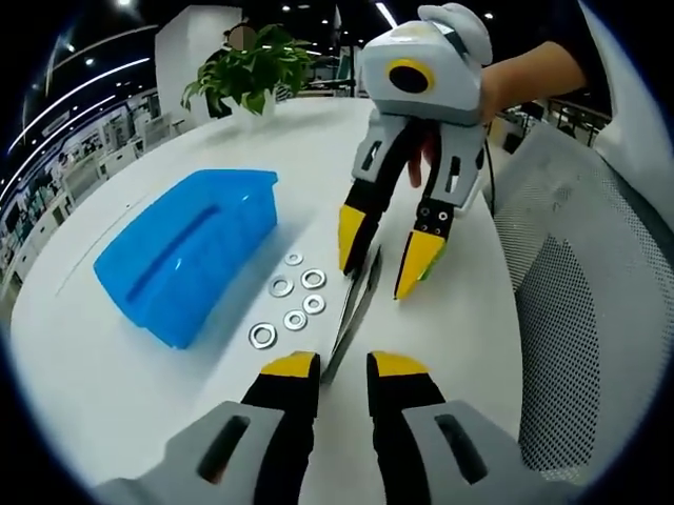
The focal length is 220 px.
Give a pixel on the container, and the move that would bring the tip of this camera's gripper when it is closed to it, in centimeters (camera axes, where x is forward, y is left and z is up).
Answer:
(184,258), offset (-0.7, 9.7, 5.5)

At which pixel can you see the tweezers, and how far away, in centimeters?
(358,303), 15.1 centimeters

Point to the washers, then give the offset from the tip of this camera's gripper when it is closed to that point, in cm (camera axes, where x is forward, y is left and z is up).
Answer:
(284, 289), offset (4.2, 4.5, 3.1)

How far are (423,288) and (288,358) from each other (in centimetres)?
11.0

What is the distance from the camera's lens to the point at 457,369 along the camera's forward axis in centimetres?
11.1

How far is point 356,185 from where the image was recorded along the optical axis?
15.4cm

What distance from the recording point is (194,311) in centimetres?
12.3

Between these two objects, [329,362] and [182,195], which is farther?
[182,195]

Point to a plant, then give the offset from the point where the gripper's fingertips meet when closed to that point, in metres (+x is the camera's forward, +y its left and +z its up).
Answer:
(248, 75), offset (0.289, 0.250, 0.526)

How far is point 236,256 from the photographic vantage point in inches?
6.43

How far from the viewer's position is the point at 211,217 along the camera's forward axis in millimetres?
226

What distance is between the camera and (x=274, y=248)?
0.19 metres

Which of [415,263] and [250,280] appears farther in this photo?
[250,280]

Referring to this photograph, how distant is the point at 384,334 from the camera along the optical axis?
0.436ft

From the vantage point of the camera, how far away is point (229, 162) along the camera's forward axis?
36.2 cm

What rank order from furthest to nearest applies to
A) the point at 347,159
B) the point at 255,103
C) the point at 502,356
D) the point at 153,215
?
the point at 255,103, the point at 347,159, the point at 153,215, the point at 502,356

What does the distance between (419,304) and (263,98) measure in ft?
1.98

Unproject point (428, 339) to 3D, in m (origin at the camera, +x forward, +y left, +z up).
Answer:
(0.129, -0.056, -0.056)

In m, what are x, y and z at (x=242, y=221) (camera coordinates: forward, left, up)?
(0.161, 0.077, 0.025)

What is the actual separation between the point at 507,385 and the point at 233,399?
6.76 inches

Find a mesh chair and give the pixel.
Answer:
(574,305)

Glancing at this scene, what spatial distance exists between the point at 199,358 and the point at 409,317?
0.477ft
